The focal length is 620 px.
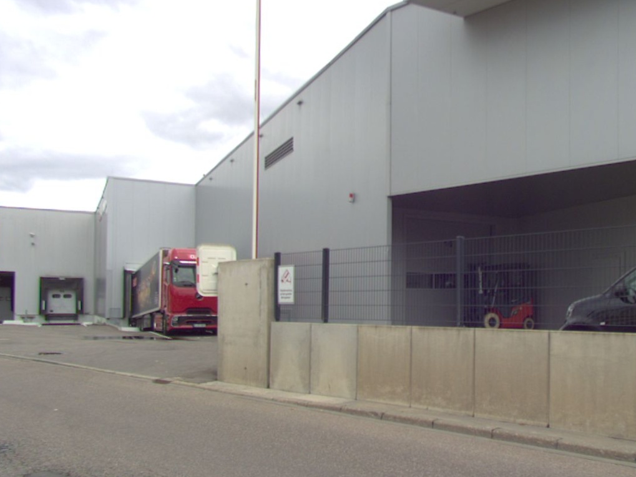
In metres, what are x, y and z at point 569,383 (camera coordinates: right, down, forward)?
(2.69, 1.50, 6.32)

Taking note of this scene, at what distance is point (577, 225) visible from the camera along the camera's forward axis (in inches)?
718

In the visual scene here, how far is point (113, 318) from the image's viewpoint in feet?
139

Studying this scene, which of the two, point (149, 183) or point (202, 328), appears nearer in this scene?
point (202, 328)

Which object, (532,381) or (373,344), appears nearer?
(532,381)

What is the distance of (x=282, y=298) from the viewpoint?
33.0 ft

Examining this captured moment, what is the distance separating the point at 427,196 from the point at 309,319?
11.2 metres

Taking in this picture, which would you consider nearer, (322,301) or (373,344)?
(373,344)

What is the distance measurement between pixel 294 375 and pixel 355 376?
53.6 inches

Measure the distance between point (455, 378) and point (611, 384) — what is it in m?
1.95

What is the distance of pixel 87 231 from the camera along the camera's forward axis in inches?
2334

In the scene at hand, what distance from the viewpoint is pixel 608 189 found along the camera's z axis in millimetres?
16848

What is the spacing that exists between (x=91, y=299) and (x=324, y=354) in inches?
2115

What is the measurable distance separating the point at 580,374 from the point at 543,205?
47.3 feet

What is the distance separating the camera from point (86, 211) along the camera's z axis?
5947cm

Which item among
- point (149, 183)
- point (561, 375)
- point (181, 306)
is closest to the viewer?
point (561, 375)

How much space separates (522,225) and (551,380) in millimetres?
14907

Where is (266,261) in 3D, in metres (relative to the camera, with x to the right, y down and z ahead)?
(-0.80, 0.38, 10.33)

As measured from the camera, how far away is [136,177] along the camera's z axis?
144ft

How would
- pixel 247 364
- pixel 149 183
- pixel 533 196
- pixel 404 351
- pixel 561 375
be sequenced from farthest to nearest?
pixel 149 183 > pixel 533 196 > pixel 247 364 > pixel 404 351 > pixel 561 375

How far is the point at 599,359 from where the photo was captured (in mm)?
6080

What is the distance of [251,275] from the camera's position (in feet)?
34.8

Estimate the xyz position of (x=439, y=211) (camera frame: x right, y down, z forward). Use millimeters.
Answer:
(3956, -859, 19977)
